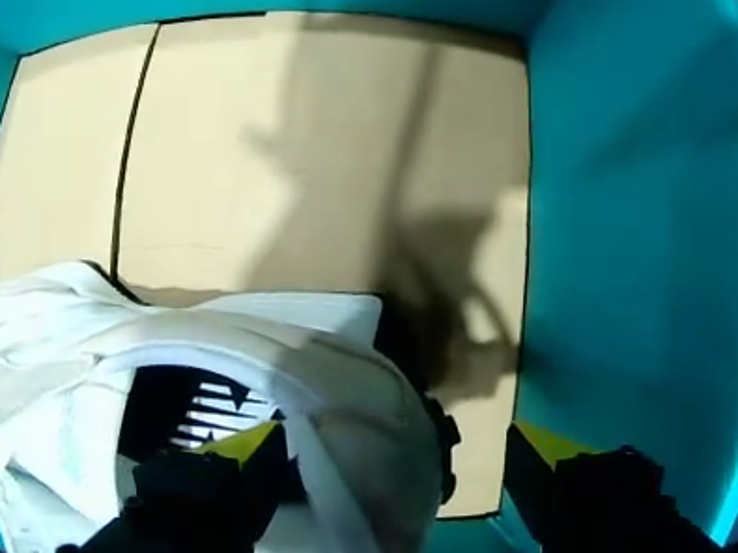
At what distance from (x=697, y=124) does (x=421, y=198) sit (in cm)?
12.8

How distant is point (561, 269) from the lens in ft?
0.492

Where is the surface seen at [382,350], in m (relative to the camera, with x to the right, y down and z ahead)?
(0.006, 0.034, 0.183)

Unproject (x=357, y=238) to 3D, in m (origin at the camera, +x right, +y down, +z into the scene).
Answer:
(-0.005, -0.018, 0.183)

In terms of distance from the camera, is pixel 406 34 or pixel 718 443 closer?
pixel 718 443

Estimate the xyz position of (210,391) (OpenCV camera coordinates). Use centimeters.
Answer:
(-6.3, 4.4, 14.3)

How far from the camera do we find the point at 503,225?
0.602 feet

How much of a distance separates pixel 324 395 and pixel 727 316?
96 millimetres

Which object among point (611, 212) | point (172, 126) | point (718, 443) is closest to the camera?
point (718, 443)

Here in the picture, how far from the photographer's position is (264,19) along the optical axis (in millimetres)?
180

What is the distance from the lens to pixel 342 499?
0.234 ft

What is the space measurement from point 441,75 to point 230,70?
111mm

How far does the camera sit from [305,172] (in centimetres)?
18.2

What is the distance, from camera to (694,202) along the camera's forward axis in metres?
0.074

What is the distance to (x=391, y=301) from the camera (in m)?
0.183

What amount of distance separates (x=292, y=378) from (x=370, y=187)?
114 mm

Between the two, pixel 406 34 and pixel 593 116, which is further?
pixel 406 34

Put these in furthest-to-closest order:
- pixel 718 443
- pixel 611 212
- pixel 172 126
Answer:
pixel 172 126 → pixel 611 212 → pixel 718 443

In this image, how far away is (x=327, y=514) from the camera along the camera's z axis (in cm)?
7.1

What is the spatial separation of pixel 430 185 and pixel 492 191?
31 mm

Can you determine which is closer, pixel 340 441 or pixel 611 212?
pixel 340 441

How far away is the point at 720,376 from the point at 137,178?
24.8 centimetres

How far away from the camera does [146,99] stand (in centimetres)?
18.0
